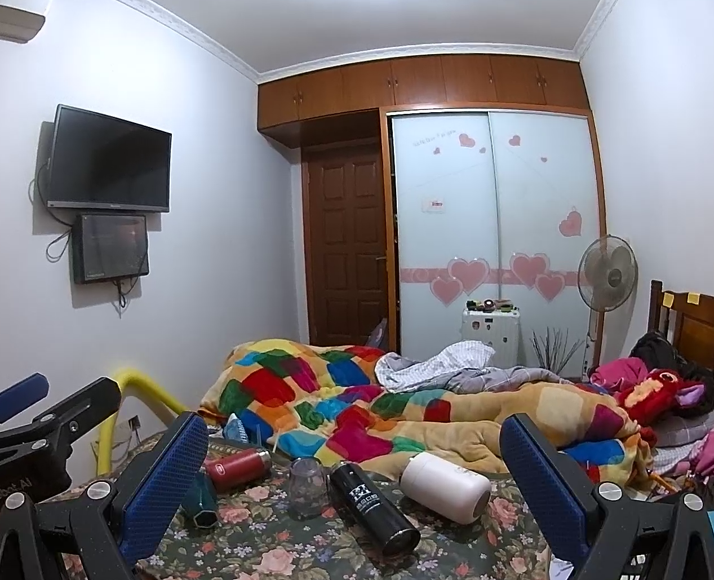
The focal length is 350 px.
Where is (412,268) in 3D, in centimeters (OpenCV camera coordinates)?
(39.3, -15.3, 244.5)

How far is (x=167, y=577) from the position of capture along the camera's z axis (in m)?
0.321

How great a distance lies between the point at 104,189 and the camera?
46.75 inches

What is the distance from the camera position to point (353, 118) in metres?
2.513

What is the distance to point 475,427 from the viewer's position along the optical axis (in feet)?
2.689

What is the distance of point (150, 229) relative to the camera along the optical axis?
157.5 centimetres

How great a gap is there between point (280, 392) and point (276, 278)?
201.7 centimetres

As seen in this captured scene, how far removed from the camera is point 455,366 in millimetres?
1183

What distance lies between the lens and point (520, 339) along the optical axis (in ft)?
7.282

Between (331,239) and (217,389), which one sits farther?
(331,239)

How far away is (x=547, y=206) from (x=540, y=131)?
560 millimetres

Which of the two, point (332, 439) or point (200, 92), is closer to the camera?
point (332, 439)

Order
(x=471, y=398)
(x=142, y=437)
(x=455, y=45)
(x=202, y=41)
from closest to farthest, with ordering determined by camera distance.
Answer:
(x=471, y=398), (x=142, y=437), (x=202, y=41), (x=455, y=45)

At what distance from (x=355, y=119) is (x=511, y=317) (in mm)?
1870

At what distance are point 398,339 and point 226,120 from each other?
2042 millimetres

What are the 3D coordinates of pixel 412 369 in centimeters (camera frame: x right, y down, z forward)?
(21.7, 30.5, 131.3)

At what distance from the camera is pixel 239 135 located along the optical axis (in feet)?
7.742

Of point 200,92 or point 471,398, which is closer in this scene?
point 471,398

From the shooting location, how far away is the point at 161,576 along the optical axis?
1.047 ft

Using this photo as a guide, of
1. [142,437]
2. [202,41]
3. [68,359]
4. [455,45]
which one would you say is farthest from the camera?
[455,45]

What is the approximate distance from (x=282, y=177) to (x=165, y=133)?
5.185 feet

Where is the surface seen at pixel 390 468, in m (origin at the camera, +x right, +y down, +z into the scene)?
(0.079, 0.412, 0.732)

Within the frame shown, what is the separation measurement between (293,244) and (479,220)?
177.1 cm
